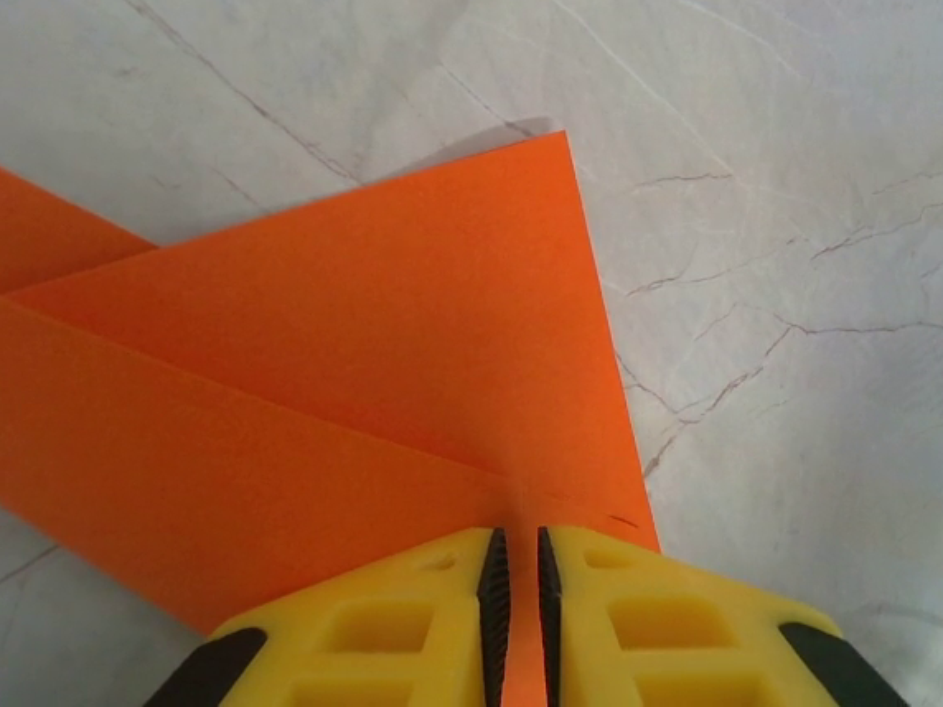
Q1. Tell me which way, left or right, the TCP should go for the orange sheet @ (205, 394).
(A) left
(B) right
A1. (A)

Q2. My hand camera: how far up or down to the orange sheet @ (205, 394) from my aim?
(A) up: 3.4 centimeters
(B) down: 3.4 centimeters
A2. (A)

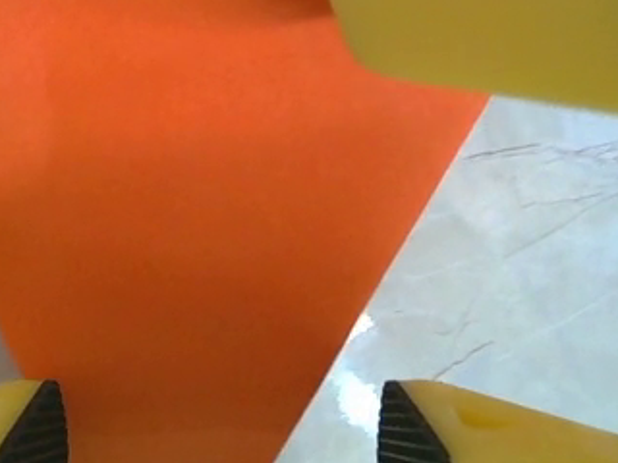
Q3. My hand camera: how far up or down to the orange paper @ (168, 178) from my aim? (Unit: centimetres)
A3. Up: 1.8 centimeters.

